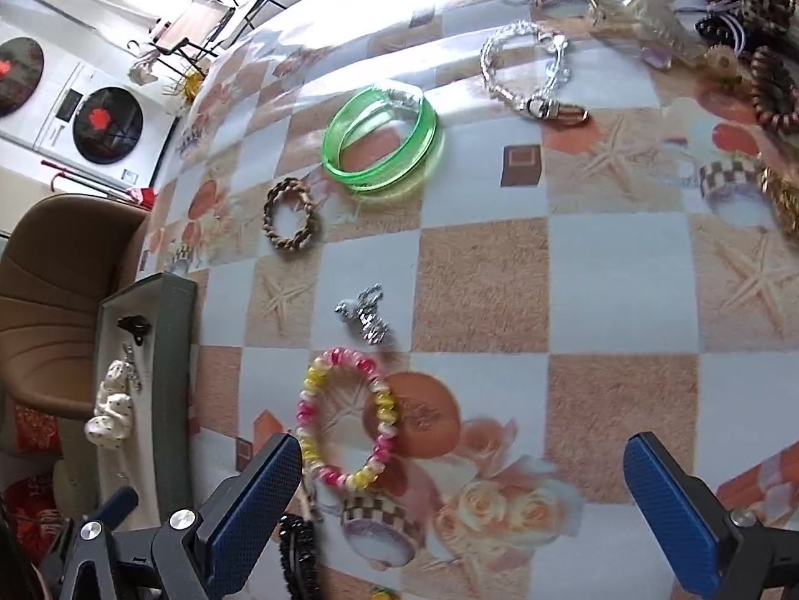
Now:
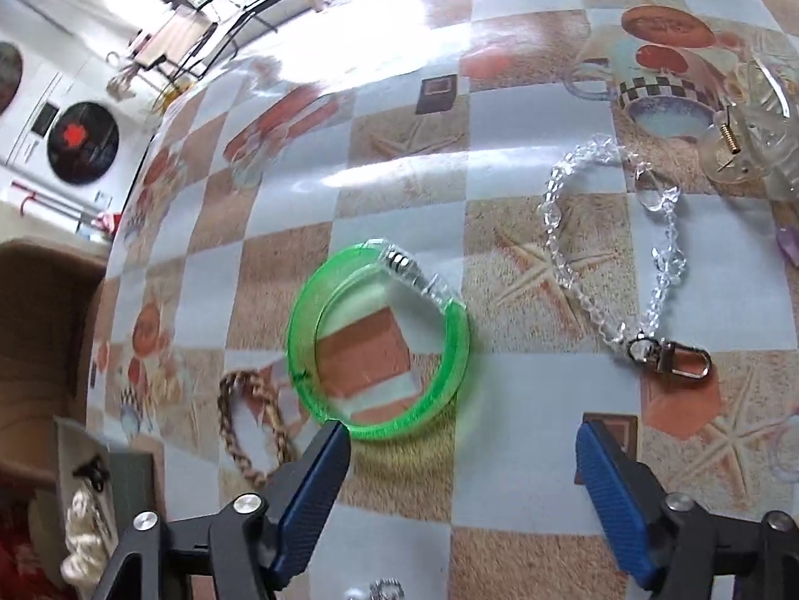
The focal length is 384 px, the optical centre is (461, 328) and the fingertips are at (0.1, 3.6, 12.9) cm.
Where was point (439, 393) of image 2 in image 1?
[413, 146]
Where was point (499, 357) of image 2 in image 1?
[453, 128]
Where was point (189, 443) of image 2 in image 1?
[233, 255]
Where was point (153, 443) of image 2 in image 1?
[198, 274]
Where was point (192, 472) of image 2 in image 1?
[233, 274]
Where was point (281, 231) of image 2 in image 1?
[319, 102]
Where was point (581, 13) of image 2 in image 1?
out of view
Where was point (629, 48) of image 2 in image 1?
out of view
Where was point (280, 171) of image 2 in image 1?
[318, 73]
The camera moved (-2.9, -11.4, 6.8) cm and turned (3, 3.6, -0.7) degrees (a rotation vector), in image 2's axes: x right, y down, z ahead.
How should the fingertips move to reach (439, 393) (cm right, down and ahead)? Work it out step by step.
Same point in image 1: (413, 146)
Lens distortion: too large to triangulate
Depth ~ 13.0 cm
Right of the camera = (x - centre x) * depth / focal length = (439 - 461) * 13.0 / 384 = -0.7 cm
Down from the camera = (y - centre y) * depth / focal length = (393 - 328) * 13.0 / 384 = 2.2 cm
From the fingertips = (right, down, depth) - fingertips = (-0.7, 2.2, 13.0) - (0.1, 3.6, 12.9) = (-0.8, -1.4, 0.1) cm
Between the fingers? maybe
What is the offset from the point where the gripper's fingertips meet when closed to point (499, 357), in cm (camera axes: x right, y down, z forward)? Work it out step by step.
Same point in image 1: (453, 128)
Lens distortion: too large to triangulate
Depth ~ 13.6 cm
Right of the camera = (x - centre x) * depth / focal length = (499 - 461) * 13.6 / 384 = 1.3 cm
Down from the camera = (y - centre y) * depth / focal length = (357 - 328) * 13.6 / 384 = 1.0 cm
From the fingertips = (right, down, depth) - fingertips = (1.3, 1.0, 13.6) - (0.1, 3.6, 12.9) = (1.2, -2.6, 0.7) cm
Between the fingers? no
